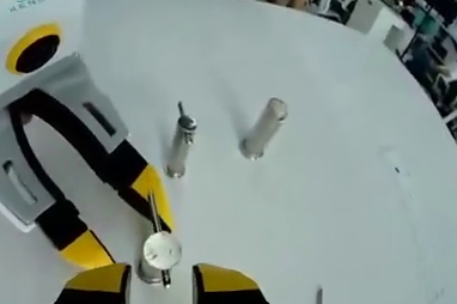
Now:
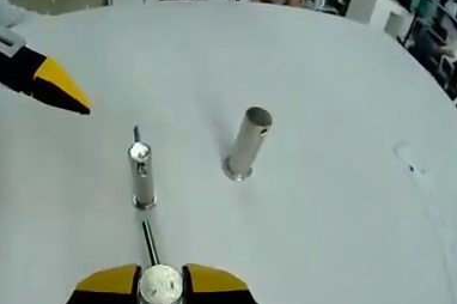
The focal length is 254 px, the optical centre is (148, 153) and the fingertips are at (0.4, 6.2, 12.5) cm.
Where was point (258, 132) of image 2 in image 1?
[275, 120]
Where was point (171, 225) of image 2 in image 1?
[195, 193]
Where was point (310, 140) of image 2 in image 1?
[313, 134]
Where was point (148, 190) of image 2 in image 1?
[180, 160]
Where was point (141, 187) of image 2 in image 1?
[174, 156]
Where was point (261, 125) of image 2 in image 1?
[279, 114]
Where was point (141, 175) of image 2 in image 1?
[184, 144]
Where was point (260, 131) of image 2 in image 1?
[277, 119]
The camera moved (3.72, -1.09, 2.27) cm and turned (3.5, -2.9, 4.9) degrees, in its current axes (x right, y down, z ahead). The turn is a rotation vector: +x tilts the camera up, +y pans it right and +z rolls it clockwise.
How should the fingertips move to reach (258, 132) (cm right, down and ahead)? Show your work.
Same point in image 1: (275, 120)
Lens distortion: too large to triangulate
Depth by eye ≈ 16.1 cm
Right of the camera ≈ 7.4 cm
Down from the camera ≈ -1.4 cm
From the fingertips = (right, down, depth) − fingertips = (7.4, -1.4, 16.1) − (0.4, 6.2, 12.5) = (7.0, -7.6, 3.6) cm
Between the fingers? no
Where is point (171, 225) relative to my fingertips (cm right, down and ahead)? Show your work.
Same point in image 1: (195, 193)
Lens distortion: small
Without the rotation = (195, 193) rotated by (-3.5, 2.9, -4.9) degrees = (213, 205)
Parallax in x = 213 − 171 = 42 px
Pixels from centre = 213 − 148 = 65 px
Depth = (focal length × move right − pixels from centre × move ahead) ÷ parallax = (254 × 3.72 − 65 × 2.27) ÷ 42 = (944.88 − 147.55) ÷ 42 = 797.33 ÷ 42 = 19.0 cm
Right of the camera ≈ 1.8 cm
Down from the camera ≈ 5.6 cm
From the fingertips = (right, down, depth) − fingertips = (1.8, 5.6, 19.0) − (0.4, 6.2, 12.5) = (1.4, -0.6, 6.5) cm
Between the fingers? no
